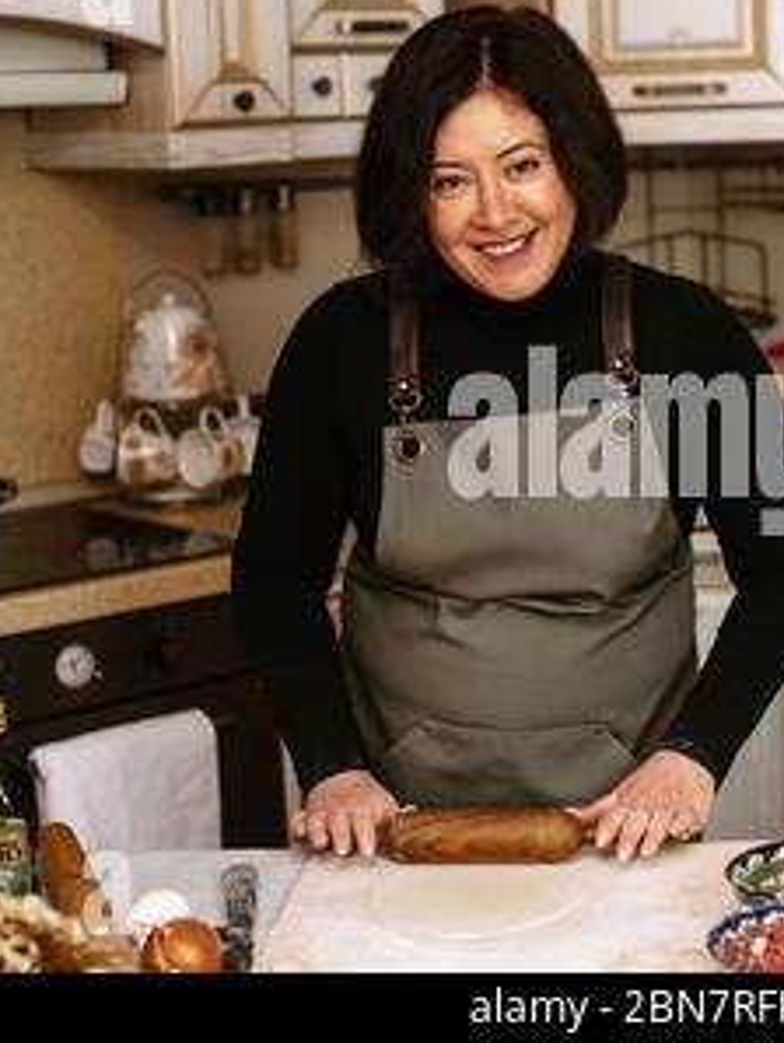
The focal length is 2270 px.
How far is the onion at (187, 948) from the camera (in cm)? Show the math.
Edges: (141, 946), (223, 946)
Actual size ≈ 6.0 cm
Size in pixels = 223 − 141 = 82 px
Depth = focal length × actual size ÷ size in pixels = 2270 × 6.0 ÷ 82 = 166.1 cm
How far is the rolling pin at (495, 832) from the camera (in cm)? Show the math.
Edges: (379, 835), (586, 836)
Actual size ≈ 17.6 cm
Size in pixels = √((586 − 379)² + (836 − 835)²) = 207 px
Depth = focal length × actual size ÷ size in pixels = 2270 × 17.6 ÷ 207 = 193.0 cm
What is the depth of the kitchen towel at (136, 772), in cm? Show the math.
Edges: (34, 780), (220, 780)
Actual size ≈ 23.9 cm
Size in pixels = 220 − 34 = 186 px
Depth = focal length × actual size ÷ size in pixels = 2270 × 23.9 ÷ 186 = 291.7 cm
